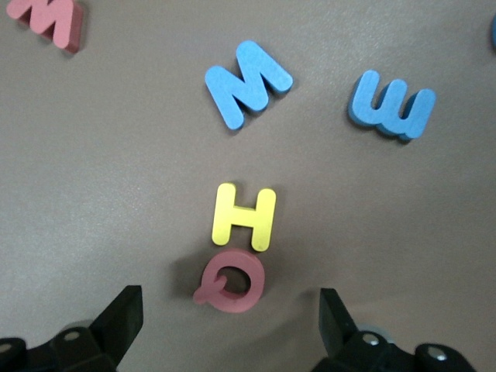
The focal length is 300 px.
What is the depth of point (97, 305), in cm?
16.7
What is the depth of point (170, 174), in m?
0.158
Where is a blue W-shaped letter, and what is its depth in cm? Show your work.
Location: (257, 65)
Edge pixels: (216, 104), (274, 59)
Apparent span = √((274 − 216)² + (104 − 59)²) = 73 px
Physical span ≈ 3.5 cm
Depth = focal length × physical span ÷ apparent span = 300 × 3.5 ÷ 73 = 14.4 cm
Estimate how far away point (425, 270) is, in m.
0.154
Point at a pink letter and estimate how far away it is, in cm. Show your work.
Location: (211, 292)
Edge pixels: (220, 310), (246, 252)
Apparent span = √((246 − 220)² + (310 − 252)²) = 64 px
Physical span ≈ 3.4 cm
Depth = focal length × physical span ÷ apparent span = 300 × 3.4 ÷ 64 = 15.9 cm
